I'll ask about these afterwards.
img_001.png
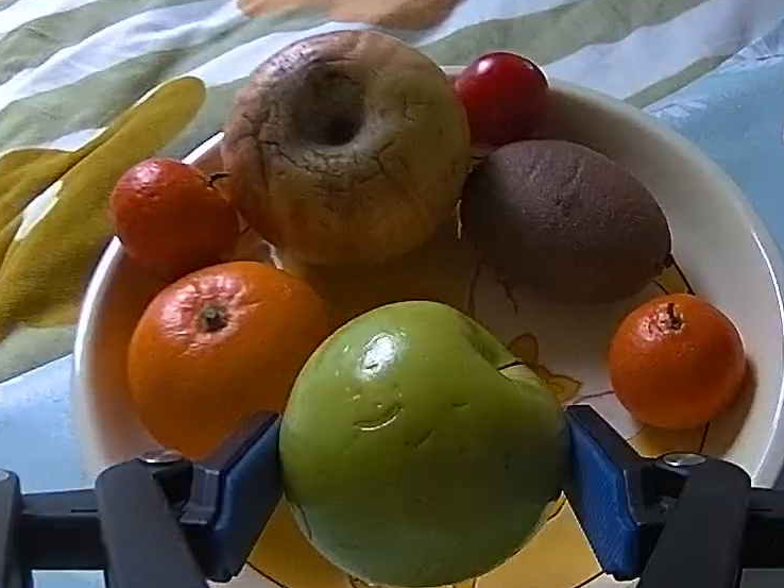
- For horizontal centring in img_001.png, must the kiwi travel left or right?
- Left.
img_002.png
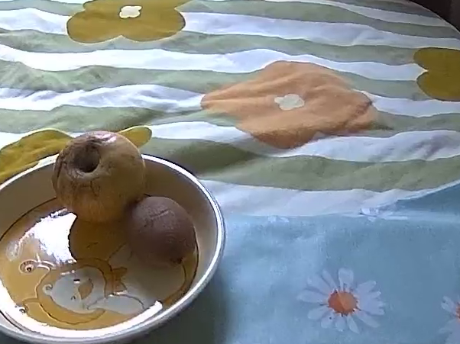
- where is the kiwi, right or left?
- Left.
